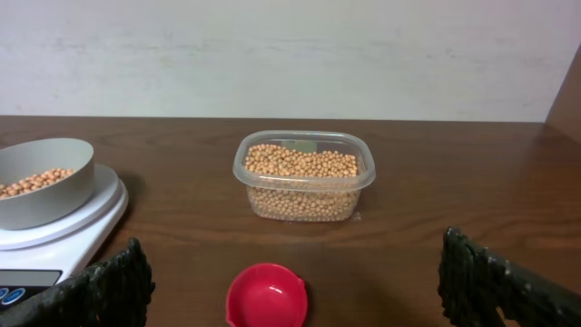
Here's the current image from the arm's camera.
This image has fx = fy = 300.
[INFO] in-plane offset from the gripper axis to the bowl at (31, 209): left 24 cm, down 8 cm
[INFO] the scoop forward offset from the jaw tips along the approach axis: 11 cm
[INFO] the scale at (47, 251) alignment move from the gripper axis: left 23 cm, down 12 cm
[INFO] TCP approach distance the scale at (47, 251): 15 cm
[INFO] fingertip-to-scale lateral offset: left 23 cm
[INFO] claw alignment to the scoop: left 2 cm, down 14 cm
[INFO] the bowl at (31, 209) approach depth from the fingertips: 15 cm
